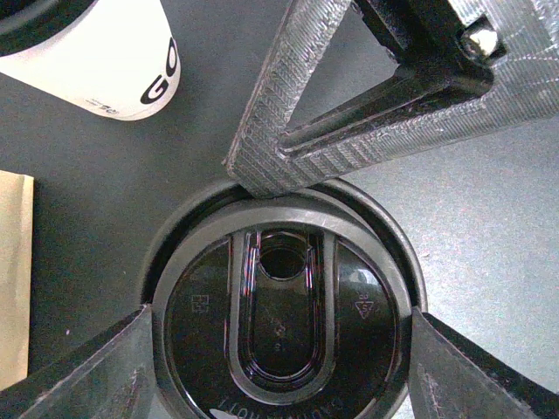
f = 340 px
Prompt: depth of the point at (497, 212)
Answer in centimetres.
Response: 19.8

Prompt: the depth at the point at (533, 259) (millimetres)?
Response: 197

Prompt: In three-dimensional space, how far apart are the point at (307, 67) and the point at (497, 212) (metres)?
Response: 0.176

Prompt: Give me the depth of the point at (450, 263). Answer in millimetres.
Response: 197

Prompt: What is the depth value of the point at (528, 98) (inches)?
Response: 2.8

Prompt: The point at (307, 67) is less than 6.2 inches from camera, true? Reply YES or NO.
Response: YES

